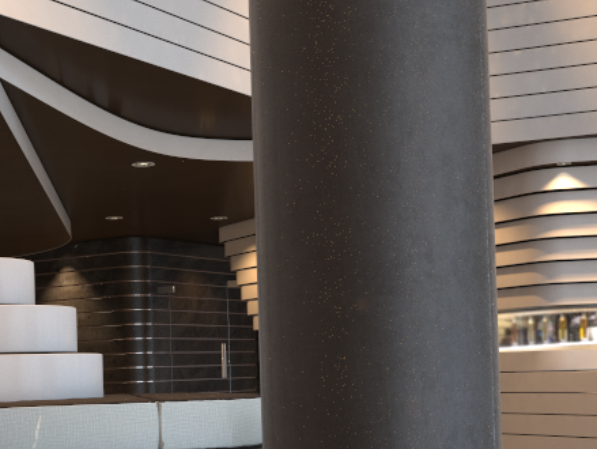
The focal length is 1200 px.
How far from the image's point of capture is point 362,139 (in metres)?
1.81

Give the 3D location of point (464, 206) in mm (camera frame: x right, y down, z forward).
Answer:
(243, -25, 1844)

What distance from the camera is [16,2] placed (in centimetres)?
637

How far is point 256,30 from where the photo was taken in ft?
6.40

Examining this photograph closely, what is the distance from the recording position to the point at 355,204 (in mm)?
1799

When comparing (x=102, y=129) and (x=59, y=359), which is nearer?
(x=59, y=359)

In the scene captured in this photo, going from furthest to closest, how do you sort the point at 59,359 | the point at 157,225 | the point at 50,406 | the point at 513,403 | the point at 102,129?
the point at 157,225
the point at 513,403
the point at 102,129
the point at 59,359
the point at 50,406

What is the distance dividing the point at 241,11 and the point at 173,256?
6.88 metres

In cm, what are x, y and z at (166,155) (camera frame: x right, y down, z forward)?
(-104, -54, 955)

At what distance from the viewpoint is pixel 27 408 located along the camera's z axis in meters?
3.64

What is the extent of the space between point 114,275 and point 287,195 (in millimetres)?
13242

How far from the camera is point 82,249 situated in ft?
49.8

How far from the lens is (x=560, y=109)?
31.8ft

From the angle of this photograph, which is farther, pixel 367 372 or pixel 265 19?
pixel 265 19

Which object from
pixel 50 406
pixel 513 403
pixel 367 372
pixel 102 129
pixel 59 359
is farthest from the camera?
pixel 513 403

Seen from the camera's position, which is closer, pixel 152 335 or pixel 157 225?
pixel 157 225

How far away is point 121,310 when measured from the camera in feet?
48.5

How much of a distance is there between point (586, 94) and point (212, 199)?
394 cm

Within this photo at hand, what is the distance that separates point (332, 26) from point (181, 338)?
1315cm

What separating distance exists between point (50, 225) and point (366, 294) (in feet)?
34.8

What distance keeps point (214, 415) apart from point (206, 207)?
8.86 m

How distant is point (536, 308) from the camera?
35.5 feet

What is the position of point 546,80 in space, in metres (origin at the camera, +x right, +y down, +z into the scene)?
(1.87, -1.08, 9.74)
